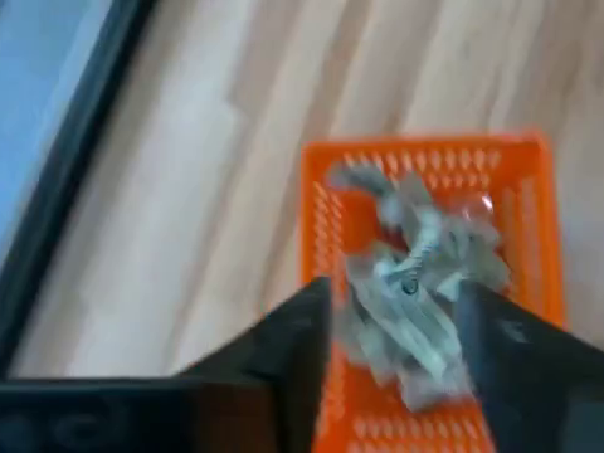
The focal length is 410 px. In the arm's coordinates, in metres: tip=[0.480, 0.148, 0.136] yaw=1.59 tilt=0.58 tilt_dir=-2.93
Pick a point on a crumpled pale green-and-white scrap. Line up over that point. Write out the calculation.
Crumpled pale green-and-white scrap: at (398, 340)
Going straight down, the gripper lands at: (410, 310)
Offset right in the image ≈ -0.006 m
Offset up in the image ≈ -0.014 m
Image right, in the arm's axes = (cos(yaw), sin(yaw)) = (cos(1.59), sin(1.59)) = (-0.019, 1.000)
Image up, in the arm's axes = (-sin(yaw), cos(yaw)) = (-1.000, -0.019)
Move = offset right × image right + offset up × image up = -0.006 × (-0.019, 1.000) + (-0.014) × (-1.000, -0.019) = (0.014, -0.006) m
New position = tip + move = (0.480, 0.148) + (0.014, -0.006) = (0.494, 0.142) m
Distance to move = √(0.014² + (-0.006)²) = 0.015 m
Already lined up (within 0.02 m)? 0.015 < 0.02, so yes
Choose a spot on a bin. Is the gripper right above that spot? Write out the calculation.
Bin: at (317, 215)
Going straight down, the gripper lands at: (410, 310)
Offset right in the image ≈ -0.043 m
Offset up in the image ≈ 0.045 m
Image right, in the arm's axes = (cos(yaw), sin(yaw)) = (cos(1.59), sin(1.59)) = (-0.019, 1.000)
Image up, in the arm's axes = (-sin(yaw), cos(yaw)) = (-1.000, -0.019)
Move = offset right × image right + offset up × image up = -0.043 × (-0.019, 1.000) + 0.045 × (-1.000, -0.019) = (-0.044, -0.044) m
New position = tip + move = (0.480, 0.148) + (-0.044, -0.044) = (0.436, 0.104) m
Distance to move = √((-0.044)² + (-0.044)²) = 0.062 m
Lined up (within 0.02 m)? 0.062 ≥ 0.02, so no
